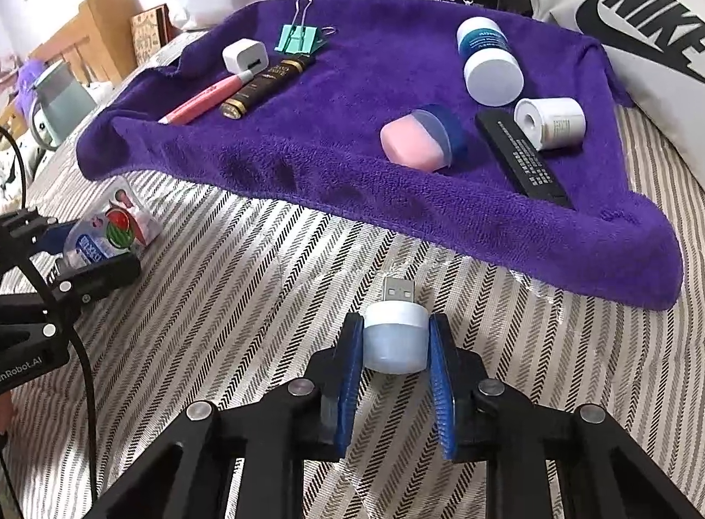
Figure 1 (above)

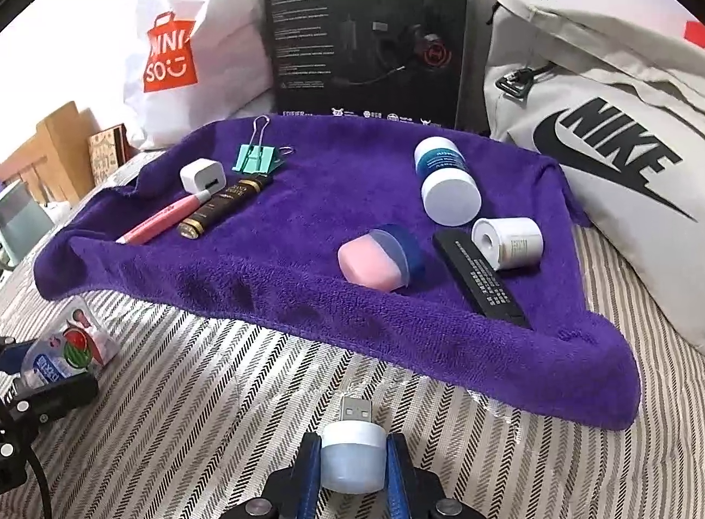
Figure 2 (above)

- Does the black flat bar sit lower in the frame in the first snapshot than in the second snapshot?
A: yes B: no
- B
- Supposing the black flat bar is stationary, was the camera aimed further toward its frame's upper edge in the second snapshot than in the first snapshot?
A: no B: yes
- B
